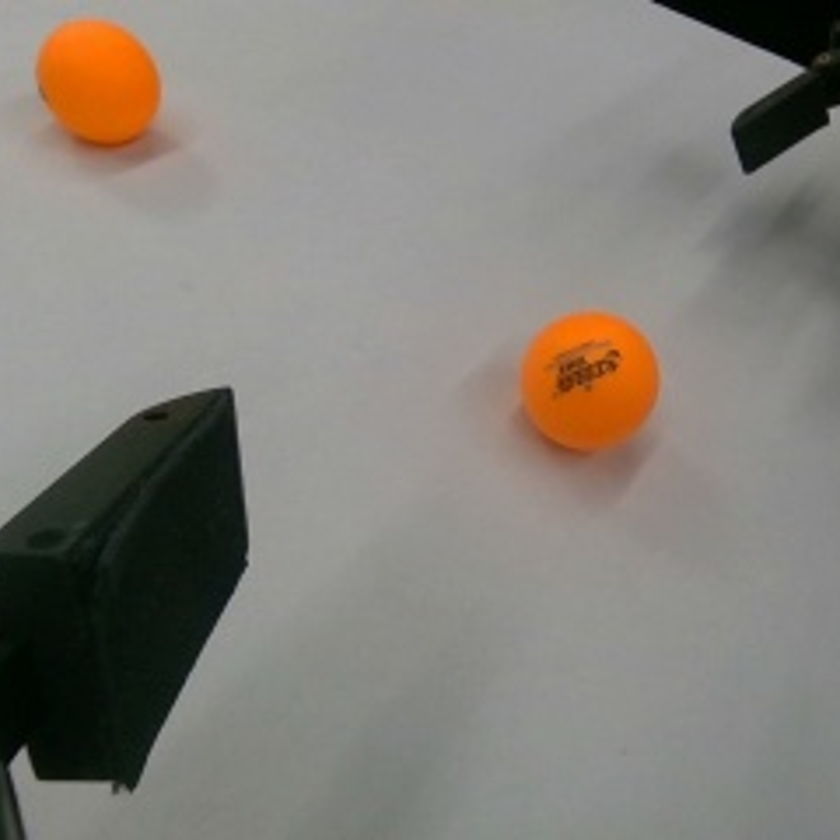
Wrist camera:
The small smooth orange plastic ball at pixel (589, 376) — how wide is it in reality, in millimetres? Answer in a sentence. Side to side, the width of the small smooth orange plastic ball at pixel (589, 376) is about 38mm.
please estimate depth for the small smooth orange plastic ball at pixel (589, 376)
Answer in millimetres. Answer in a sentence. The small smooth orange plastic ball at pixel (589, 376) has a depth from the camera of 203mm.
